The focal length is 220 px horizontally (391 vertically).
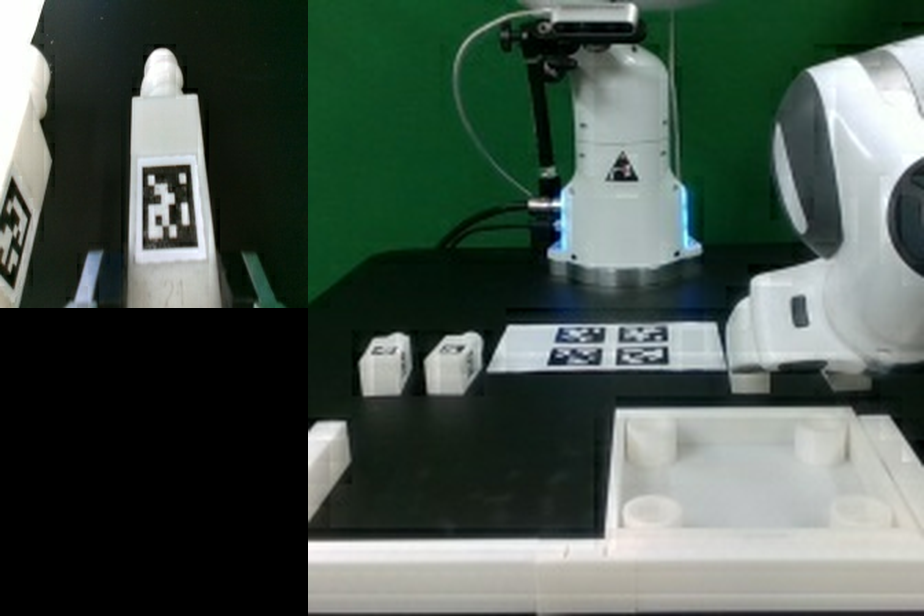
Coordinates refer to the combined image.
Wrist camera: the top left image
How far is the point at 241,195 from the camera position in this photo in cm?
11.5

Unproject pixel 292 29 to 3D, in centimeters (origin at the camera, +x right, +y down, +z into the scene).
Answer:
(10.2, -5.2, 16.4)

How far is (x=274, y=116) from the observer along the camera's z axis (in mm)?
135

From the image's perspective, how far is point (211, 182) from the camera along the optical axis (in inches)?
4.60

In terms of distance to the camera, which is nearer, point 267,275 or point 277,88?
point 267,275

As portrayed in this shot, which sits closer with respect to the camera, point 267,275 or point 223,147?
point 267,275

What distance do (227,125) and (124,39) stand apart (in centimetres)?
7.7

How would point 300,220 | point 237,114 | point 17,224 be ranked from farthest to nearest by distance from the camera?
point 237,114, point 300,220, point 17,224

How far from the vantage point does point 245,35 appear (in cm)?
15.9

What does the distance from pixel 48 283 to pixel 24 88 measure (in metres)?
0.049

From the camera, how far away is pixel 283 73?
148 mm

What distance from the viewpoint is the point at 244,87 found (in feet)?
0.465

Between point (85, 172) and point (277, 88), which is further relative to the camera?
point (277, 88)

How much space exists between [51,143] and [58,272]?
4.3 cm

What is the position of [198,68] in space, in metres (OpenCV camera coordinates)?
(0.029, -0.032, 0.146)

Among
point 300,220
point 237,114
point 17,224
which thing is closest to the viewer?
point 17,224

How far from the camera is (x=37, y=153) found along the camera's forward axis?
101 millimetres

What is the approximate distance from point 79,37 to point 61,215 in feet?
0.251

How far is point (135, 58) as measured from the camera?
0.482 ft

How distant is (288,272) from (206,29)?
10.3 centimetres

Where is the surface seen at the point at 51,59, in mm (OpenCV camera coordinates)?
(-69, -34, 143)

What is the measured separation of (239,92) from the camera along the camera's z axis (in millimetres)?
140

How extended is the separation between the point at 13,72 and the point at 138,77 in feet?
0.223
